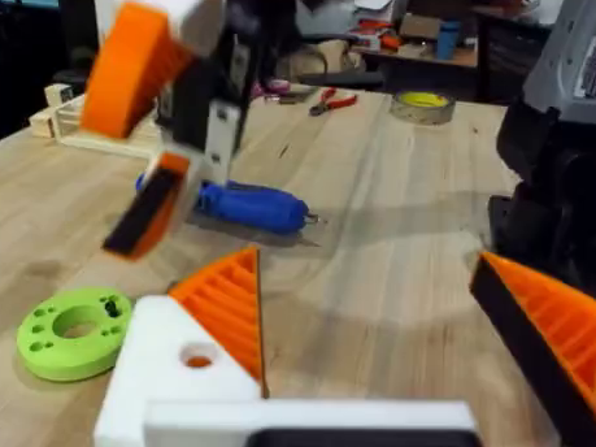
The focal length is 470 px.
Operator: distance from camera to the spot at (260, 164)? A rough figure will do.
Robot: 66 centimetres.
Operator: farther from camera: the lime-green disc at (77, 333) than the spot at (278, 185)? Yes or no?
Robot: No.
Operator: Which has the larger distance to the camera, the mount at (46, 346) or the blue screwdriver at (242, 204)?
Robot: The blue screwdriver.
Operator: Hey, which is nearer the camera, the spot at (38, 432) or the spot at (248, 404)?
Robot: The spot at (248, 404).
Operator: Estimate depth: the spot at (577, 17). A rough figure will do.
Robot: 37 centimetres.
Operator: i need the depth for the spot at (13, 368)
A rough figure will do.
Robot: 34 centimetres.
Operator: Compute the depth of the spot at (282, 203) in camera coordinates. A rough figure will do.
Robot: 49 centimetres.
